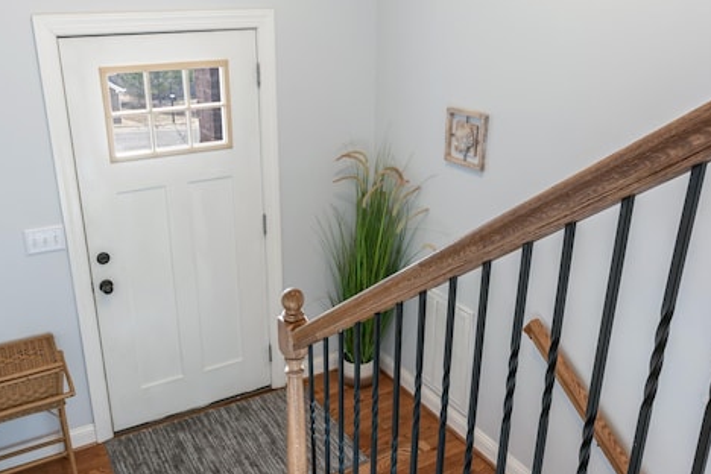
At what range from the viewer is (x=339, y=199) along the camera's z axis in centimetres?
358

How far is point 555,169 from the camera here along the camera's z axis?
2501 mm

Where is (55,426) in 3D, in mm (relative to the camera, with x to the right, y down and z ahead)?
(-1482, 935, 3040)

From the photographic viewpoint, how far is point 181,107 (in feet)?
9.79

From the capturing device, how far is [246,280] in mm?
3445

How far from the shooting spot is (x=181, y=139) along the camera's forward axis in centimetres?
304

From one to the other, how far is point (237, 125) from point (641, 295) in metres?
1.97

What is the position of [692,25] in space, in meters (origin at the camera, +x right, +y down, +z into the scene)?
(1.00, -0.64, 1.96)

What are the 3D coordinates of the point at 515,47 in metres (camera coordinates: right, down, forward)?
(0.64, -0.77, 2.60)

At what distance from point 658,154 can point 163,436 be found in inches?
121

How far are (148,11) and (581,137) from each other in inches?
74.8

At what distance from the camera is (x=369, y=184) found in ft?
11.7

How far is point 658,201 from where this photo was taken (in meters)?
2.12

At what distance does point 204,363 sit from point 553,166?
210 centimetres

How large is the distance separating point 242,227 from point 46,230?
97 centimetres

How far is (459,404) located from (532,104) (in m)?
1.59

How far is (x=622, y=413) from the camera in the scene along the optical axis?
2.41m

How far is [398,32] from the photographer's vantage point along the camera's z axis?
3.26 meters

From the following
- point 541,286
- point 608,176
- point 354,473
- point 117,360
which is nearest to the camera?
point 608,176

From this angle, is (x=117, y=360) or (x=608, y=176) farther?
(x=117, y=360)

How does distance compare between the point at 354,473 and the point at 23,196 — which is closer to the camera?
the point at 354,473

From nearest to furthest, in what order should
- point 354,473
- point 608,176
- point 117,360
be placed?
point 608,176, point 354,473, point 117,360

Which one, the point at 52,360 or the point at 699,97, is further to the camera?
the point at 52,360
